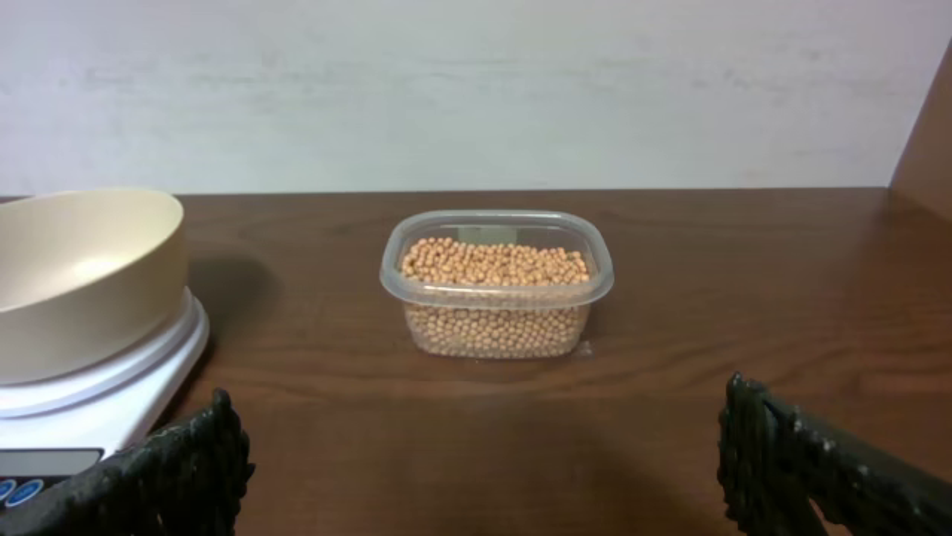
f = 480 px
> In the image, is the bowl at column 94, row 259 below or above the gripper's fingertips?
Above
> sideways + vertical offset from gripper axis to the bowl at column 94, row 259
291 mm left / 77 mm down
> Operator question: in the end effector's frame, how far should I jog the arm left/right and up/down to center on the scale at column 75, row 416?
233 mm left / 125 mm down
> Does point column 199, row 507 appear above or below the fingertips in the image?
Below
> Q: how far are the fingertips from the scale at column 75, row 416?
301 mm
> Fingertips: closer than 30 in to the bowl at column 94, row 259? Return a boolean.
True
